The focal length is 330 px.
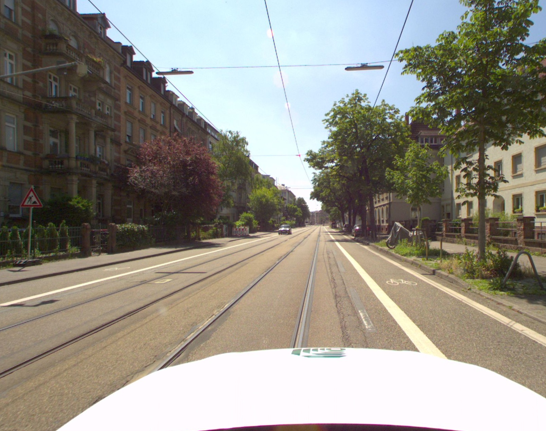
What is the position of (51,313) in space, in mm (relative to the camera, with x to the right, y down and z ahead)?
(-3798, 1704, 6313)

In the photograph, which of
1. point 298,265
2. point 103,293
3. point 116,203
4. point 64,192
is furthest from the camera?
point 116,203

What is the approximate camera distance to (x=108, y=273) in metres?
11.7

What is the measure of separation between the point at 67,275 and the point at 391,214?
35.2m

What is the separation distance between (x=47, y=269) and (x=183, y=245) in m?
11.8

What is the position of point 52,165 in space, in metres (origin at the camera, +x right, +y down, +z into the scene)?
(-13.60, -3.04, 22.86)

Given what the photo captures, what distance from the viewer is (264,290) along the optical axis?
759 cm

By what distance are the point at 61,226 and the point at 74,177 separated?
4.19m

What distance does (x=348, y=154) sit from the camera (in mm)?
28840

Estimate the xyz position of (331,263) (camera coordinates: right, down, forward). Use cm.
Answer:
(236, 185, 1286)

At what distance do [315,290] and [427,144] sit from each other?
36.3 ft

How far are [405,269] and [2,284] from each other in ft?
39.2

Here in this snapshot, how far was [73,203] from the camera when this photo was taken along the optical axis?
19266 millimetres

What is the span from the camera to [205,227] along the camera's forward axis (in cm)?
3652

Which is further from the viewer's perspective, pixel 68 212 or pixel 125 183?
pixel 125 183

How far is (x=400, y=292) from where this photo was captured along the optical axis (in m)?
7.21

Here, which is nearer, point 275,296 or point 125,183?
point 275,296

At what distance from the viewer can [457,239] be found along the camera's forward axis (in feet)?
64.2

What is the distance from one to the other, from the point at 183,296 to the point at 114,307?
1298 mm

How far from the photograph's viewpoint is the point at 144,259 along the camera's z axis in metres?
17.0

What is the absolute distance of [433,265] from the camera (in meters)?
10.6

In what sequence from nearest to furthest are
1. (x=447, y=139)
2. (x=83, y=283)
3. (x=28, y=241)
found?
(x=83, y=283)
(x=447, y=139)
(x=28, y=241)

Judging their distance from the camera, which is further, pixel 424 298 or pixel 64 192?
pixel 64 192
